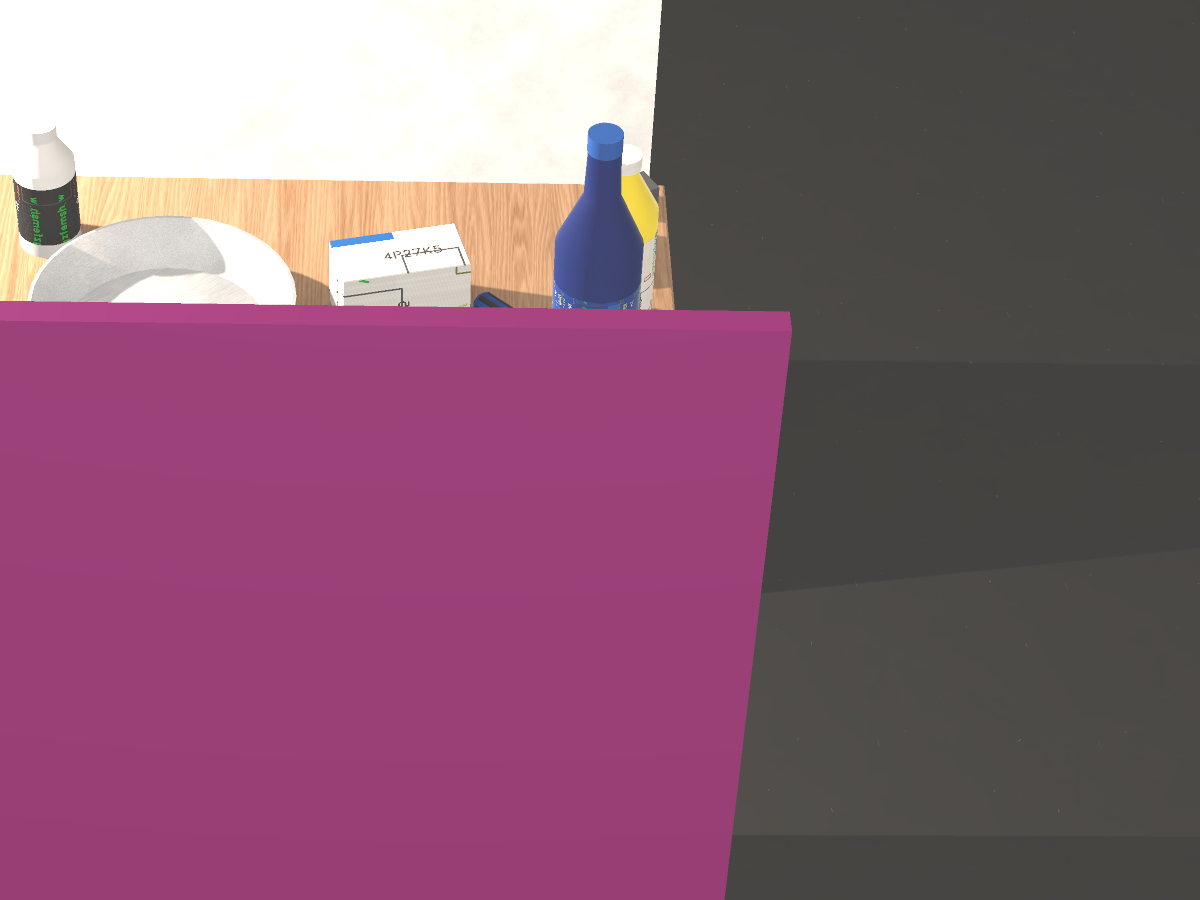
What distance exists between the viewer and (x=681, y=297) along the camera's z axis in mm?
4124

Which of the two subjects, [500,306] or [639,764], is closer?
[639,764]

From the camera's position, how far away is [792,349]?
4052 millimetres

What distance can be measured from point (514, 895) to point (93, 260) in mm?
774

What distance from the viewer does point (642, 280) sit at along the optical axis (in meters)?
2.632

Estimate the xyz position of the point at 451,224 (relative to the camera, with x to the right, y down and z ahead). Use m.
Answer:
(-0.137, -0.208, 2.686)

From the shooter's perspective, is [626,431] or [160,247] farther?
[160,247]

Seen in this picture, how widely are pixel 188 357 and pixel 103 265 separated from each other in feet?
2.712

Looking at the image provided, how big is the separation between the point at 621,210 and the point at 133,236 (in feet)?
1.704

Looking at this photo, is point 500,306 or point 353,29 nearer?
point 500,306

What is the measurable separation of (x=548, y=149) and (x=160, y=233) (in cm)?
59.4

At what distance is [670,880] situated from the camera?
228.8 centimetres

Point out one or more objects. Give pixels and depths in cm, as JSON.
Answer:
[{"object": "bottle", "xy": [45, 189], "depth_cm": 268.0}]

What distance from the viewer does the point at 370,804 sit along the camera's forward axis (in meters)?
2.214

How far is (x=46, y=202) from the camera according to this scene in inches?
105.92

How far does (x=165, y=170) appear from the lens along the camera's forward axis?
317.9 cm

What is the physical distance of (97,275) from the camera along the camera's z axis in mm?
2700

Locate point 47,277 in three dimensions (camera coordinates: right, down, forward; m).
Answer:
(-0.502, -0.157, 2.654)
